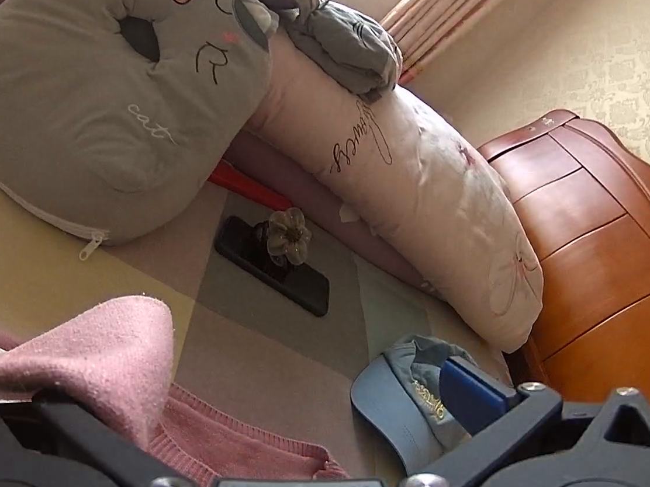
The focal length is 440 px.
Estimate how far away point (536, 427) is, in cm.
7.2
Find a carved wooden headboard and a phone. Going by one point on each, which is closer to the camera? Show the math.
Carved wooden headboard: at (624, 261), depth ≈ 83.4 cm
Phone: at (271, 265), depth ≈ 52.6 cm
Compare the depths: 52.6 < 83.4
Answer: phone
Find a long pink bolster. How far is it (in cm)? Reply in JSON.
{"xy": [420, 167], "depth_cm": 65.2}
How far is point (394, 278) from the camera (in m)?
0.763
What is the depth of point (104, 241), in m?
0.377
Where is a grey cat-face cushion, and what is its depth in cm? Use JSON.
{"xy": [99, 85], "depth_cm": 35.7}
